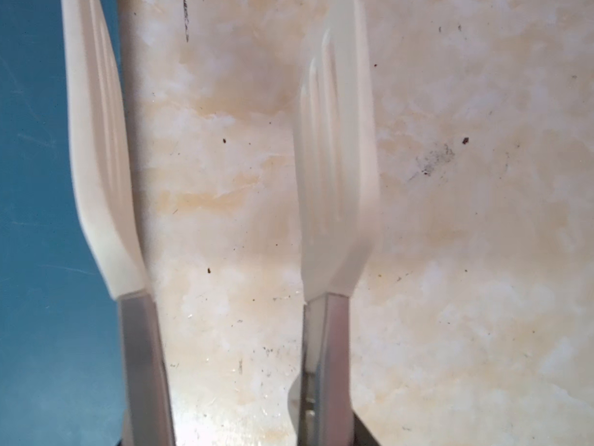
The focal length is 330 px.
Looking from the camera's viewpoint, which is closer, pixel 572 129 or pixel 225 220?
pixel 225 220

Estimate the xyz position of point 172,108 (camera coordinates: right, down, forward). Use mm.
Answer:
(-71, -60, 179)

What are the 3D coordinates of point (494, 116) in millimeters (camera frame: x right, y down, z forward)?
(107, -55, 207)

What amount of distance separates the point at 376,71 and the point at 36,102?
188 mm

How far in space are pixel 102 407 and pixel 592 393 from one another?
0.899ft

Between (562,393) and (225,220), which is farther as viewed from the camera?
(562,393)

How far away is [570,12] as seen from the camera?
0.217 meters

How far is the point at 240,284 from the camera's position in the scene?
18.0cm

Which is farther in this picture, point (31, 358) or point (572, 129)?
point (572, 129)

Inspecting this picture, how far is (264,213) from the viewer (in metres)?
0.184

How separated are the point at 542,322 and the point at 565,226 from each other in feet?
0.170

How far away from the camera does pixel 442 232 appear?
20.0cm

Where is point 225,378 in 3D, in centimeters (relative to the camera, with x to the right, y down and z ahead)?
(-4.1, 8.2, 17.7)

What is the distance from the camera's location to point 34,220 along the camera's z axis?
6.23 inches

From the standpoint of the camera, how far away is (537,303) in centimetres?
20.6

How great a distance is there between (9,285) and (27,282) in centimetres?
1.0

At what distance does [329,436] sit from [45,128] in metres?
0.193

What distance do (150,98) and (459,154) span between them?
17.6 cm

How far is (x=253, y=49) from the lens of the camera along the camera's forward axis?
0.188 metres

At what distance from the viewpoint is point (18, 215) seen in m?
0.157

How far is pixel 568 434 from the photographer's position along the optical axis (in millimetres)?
206
